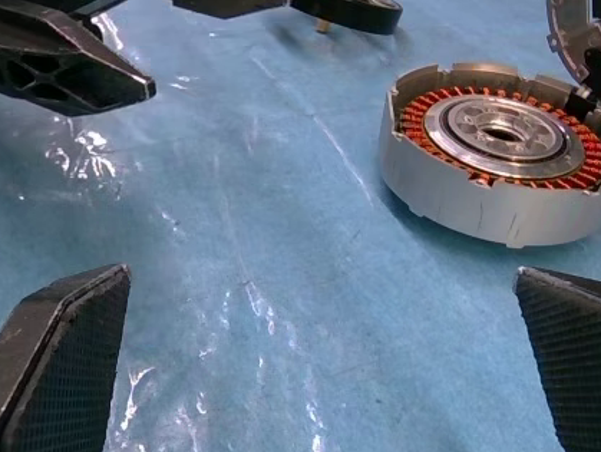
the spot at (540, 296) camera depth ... 3.8 inches
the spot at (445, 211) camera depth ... 8.0 inches
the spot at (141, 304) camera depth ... 7.0 inches
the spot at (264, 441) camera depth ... 5.8 inches
